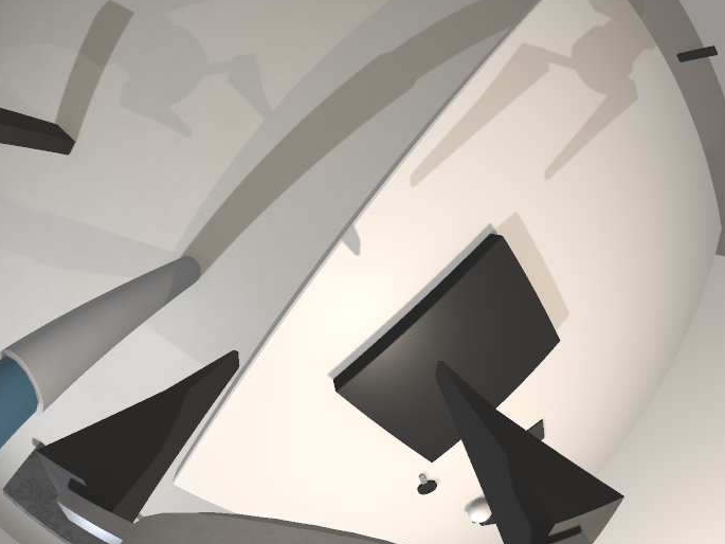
* **distant one of point [405, 59], the key at [426, 485]:** Point [405, 59]
* **farther from viewpoint the bulb at [479, 511] vs the box at [457, 330]:** The bulb
* **distance camera to point [472, 230]:** 0.269 m
* **point [86, 203] camera distance:** 0.734 m
* **point [120, 165] z distance from camera:** 0.742 m
* **estimated 3D distance, the key at [426, 485] to the bulb at [479, 511]:** 0.118 m
